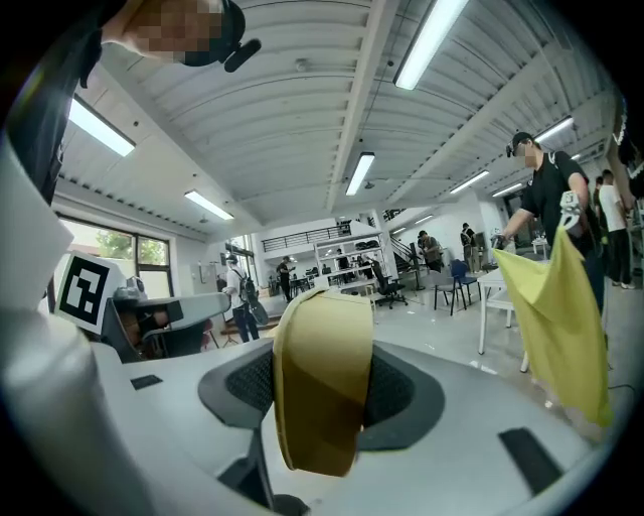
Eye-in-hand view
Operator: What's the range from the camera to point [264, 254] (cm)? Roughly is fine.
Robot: Around 528 cm.
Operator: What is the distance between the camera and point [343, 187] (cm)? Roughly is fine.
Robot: Approximately 324 cm.
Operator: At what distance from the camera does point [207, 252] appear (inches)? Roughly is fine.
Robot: I'd say 149 in.
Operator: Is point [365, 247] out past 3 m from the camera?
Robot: yes
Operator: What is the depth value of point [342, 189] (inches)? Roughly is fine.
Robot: Close to 132 in.
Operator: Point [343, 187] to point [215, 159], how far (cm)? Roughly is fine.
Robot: roughly 256 cm
